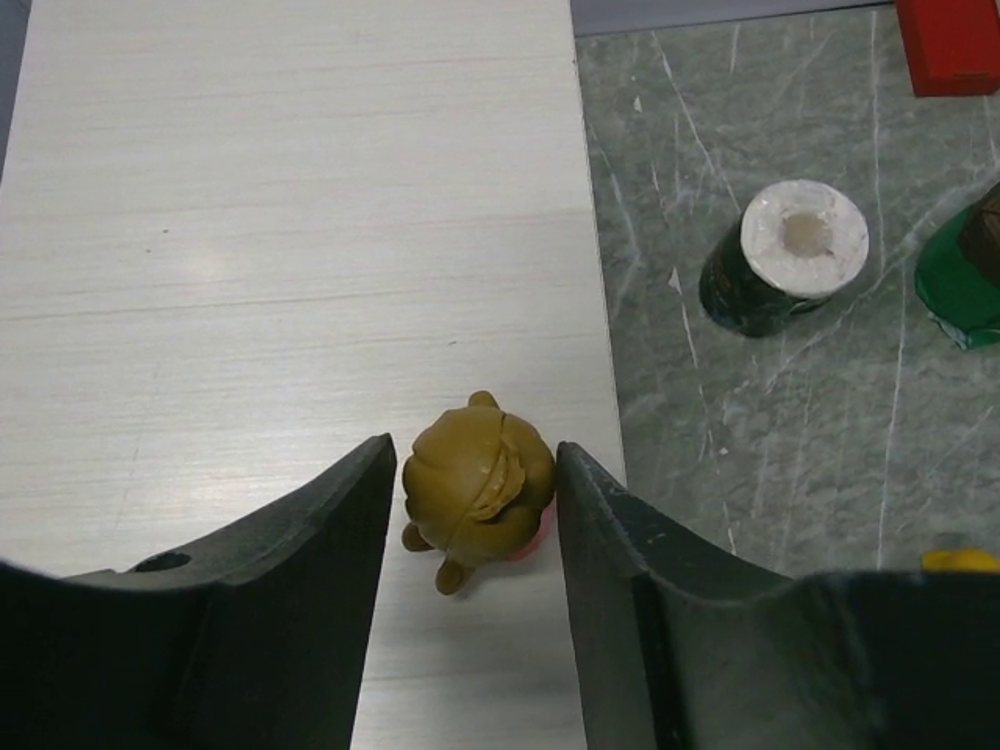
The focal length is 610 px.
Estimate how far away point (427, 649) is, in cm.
16.6
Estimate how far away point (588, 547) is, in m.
0.10
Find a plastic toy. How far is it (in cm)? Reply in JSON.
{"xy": [480, 467], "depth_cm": 12.6}
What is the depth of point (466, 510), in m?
0.12
